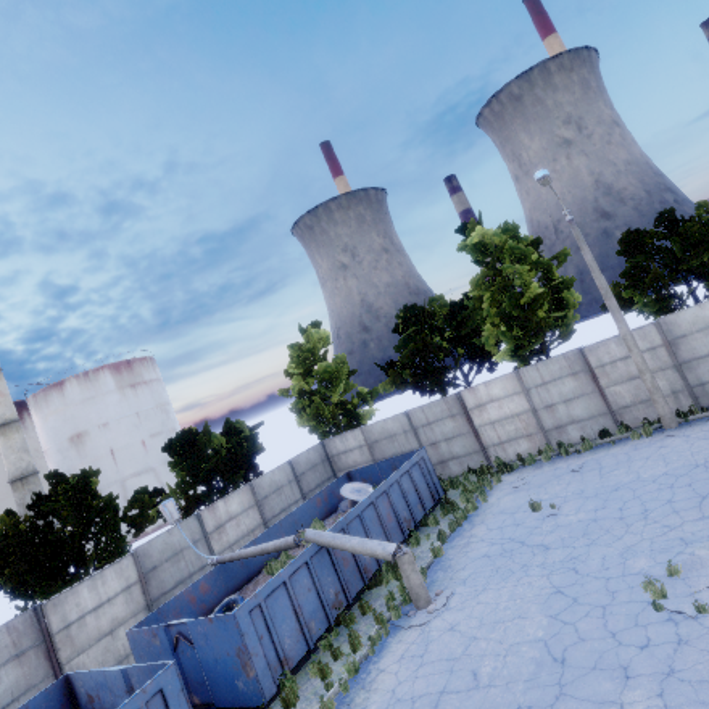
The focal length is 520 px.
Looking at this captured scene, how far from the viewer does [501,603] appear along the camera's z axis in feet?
41.9

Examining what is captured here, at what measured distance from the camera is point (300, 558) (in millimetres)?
14921

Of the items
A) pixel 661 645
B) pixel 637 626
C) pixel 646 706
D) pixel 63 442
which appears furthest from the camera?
pixel 63 442

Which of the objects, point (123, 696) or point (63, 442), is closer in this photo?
point (123, 696)

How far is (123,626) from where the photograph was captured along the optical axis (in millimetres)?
17605

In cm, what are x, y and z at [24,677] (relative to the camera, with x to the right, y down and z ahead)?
(-902, 875, 1529)

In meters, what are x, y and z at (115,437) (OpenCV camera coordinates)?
(-23.59, 7.94, 52.47)

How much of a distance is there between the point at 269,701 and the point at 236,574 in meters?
5.74

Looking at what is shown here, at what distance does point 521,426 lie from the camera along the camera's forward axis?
75.7 ft

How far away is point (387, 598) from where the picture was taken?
15.4 meters

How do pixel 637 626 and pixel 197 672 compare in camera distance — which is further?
pixel 197 672

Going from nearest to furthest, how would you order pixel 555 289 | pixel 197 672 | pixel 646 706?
pixel 646 706 → pixel 197 672 → pixel 555 289

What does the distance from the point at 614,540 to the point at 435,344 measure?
58.7 ft

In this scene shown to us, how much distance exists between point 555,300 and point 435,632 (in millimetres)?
15158

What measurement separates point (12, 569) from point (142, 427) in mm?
37628

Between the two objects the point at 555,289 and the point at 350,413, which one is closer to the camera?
the point at 555,289

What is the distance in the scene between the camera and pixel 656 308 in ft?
69.7

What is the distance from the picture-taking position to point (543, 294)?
21.6 m

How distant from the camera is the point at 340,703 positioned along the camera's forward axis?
11.7m

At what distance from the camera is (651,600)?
34.5 feet

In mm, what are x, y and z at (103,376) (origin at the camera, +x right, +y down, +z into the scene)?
(-25288, 1962, 53068)

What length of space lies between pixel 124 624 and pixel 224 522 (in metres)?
5.17

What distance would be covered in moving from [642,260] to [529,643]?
60.8 ft
